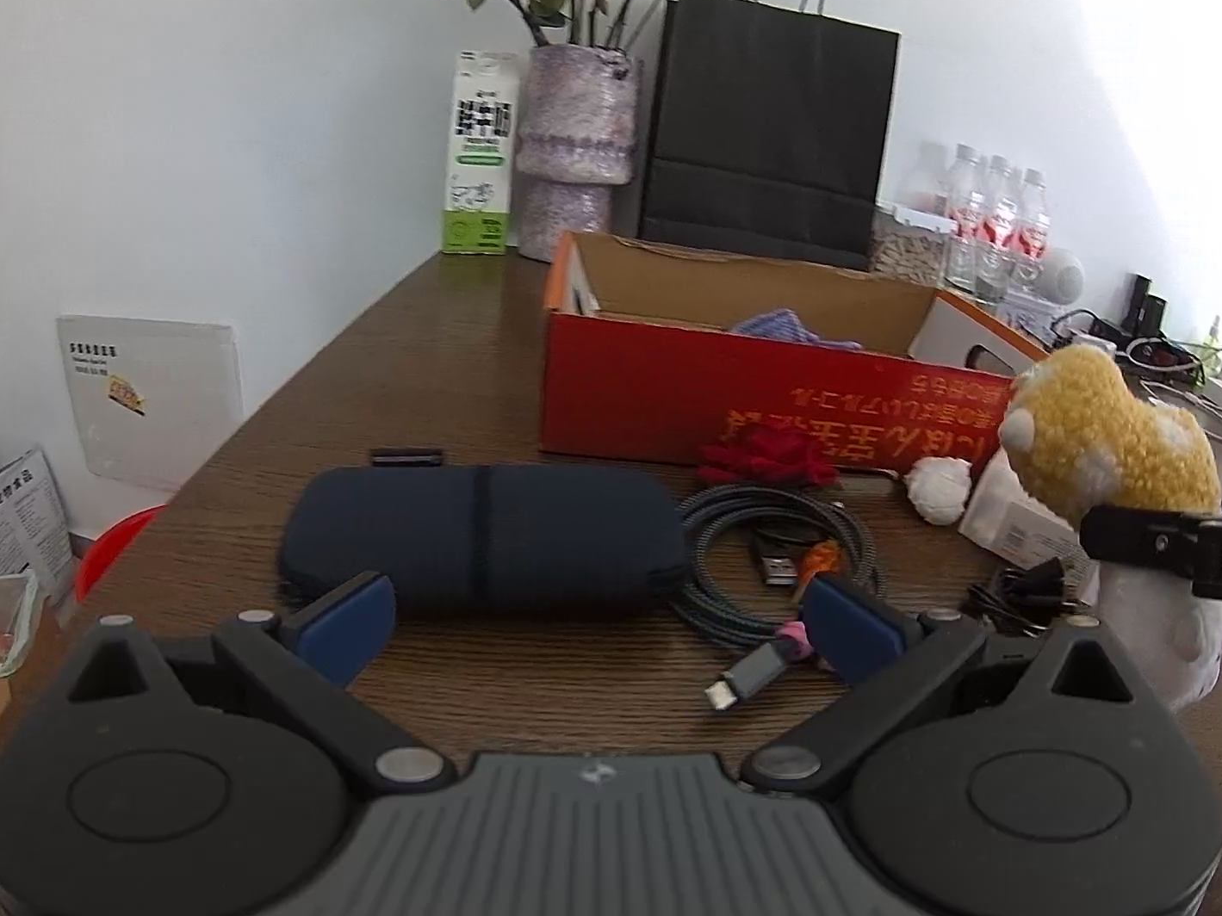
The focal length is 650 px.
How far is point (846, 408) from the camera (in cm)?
30.4
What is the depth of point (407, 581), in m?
0.191
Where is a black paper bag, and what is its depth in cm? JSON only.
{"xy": [770, 104], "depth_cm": 62.0}
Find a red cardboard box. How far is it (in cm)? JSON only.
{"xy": [646, 373], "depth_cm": 29.5}
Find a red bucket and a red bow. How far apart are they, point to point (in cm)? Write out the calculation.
Red bucket: at (90, 563), depth ≈ 74.9 cm
Red bow: at (775, 454), depth ≈ 27.1 cm
Offset across the image ≈ 89.2 cm
Depth offset = 74.9 − 27.1 = 47.8 cm
Total distance = √(offset across the image² + depth offset²) = √(89.2² + 47.8²) = 101.2 cm
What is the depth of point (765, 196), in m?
0.658
